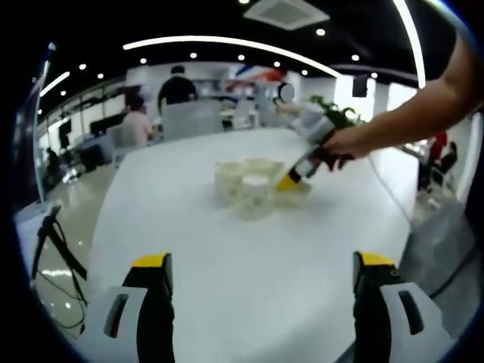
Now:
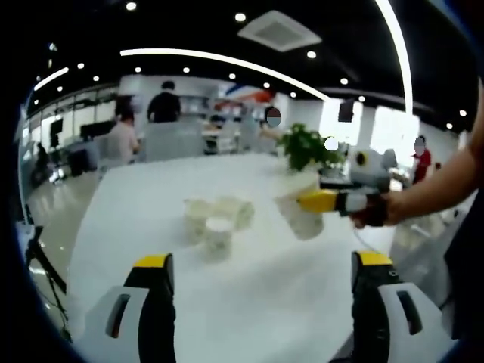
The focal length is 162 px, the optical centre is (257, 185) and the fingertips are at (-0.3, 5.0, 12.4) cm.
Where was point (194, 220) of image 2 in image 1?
[227, 180]
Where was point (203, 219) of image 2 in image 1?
[237, 177]
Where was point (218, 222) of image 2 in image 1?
[253, 178]
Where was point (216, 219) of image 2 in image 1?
[251, 176]
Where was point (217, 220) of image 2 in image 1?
[252, 177]
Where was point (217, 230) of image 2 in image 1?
[254, 184]
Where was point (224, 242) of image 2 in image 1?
[261, 198]
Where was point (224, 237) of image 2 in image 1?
[261, 192]
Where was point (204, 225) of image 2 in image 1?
[240, 182]
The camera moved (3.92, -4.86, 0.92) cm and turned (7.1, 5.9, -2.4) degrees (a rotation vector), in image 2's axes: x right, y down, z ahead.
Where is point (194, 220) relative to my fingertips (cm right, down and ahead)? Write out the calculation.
Same point in image 1: (227, 180)
Lens distortion: too large to triangulate
Depth by eye ≈ 31.9 cm
Right of the camera ≈ -13.4 cm
Down from the camera ≈ 7.3 cm
Offset = (right, down, depth) - fingertips = (-13.4, 7.3, 31.9) - (-0.3, 5.0, 12.4) = (-13.1, 2.3, 19.5) cm
Is that point where the fingertips would close? no
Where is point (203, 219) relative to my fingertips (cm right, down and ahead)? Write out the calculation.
Same point in image 1: (237, 177)
Lens distortion: too large to triangulate
Depth by eye ≈ 32.7 cm
Right of the camera ≈ -11.6 cm
Down from the camera ≈ 7.2 cm
Offset = (right, down, depth) - fingertips = (-11.6, 7.2, 32.7) - (-0.3, 5.0, 12.4) = (-11.3, 2.2, 20.3) cm
Is that point where the fingertips would close? no
